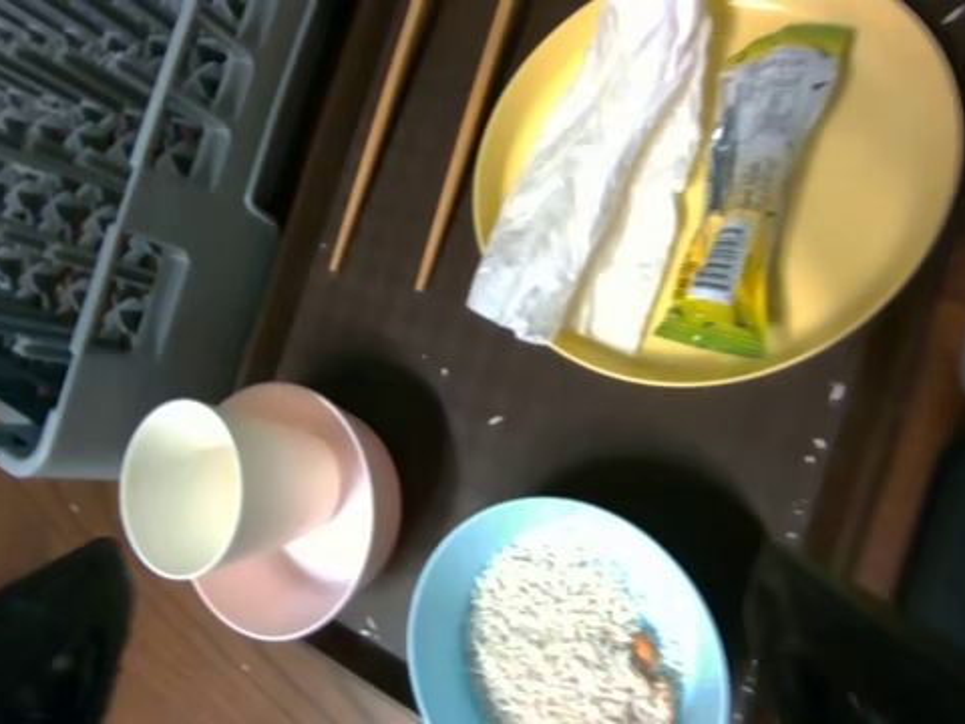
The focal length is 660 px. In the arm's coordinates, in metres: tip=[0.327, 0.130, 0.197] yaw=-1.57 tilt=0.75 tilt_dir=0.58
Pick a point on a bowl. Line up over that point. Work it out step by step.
Bowl: at (529, 515)
Where the gripper would land: (654, 519)
Offset right in the picture ≈ -0.045 m
Offset up in the picture ≈ 0.002 m
Picture right, in the arm's axes = (cos(yaw), sin(yaw)) = (cos(-1.57), sin(-1.57)) = (0.001, -1.000)
Picture up, in the arm's axes = (-sin(yaw), cos(yaw)) = (1.000, 0.001)
Move = offset right × picture right + offset up × picture up = -0.045 × (0.001, -1.000) + 0.002 × (1.000, 0.001) = (0.002, 0.045) m
Goal = tip + move = (0.327, 0.130) + (0.002, 0.045) = (0.329, 0.175) m
Length of the move = √(0.002² + 0.045²) = 0.045 m
Lined up before moving (within 0.02 m)? 0.045 ≥ 0.02, so no
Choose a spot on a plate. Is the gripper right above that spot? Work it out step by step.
Plate: at (873, 188)
Where the gripper would land: (654, 519)
Offset right in the picture ≈ 0.089 m
Offset up in the picture ≈ 0.125 m
Picture right, in the arm's axes = (cos(yaw), sin(yaw)) = (cos(-1.57), sin(-1.57)) = (0.001, -1.000)
Picture up, in the arm's axes = (-sin(yaw), cos(yaw)) = (1.000, 0.001)
Move = offset right × picture right + offset up × picture up = 0.089 × (0.001, -1.000) + 0.125 × (1.000, 0.001) = (0.125, -0.089) m
Goal = tip + move = (0.327, 0.130) + (0.125, -0.089) = (0.452, 0.041) m
Length of the move = √(0.125² + (-0.089)²) = 0.153 m
Lined up (within 0.02 m)? 0.153 ≥ 0.02, so no
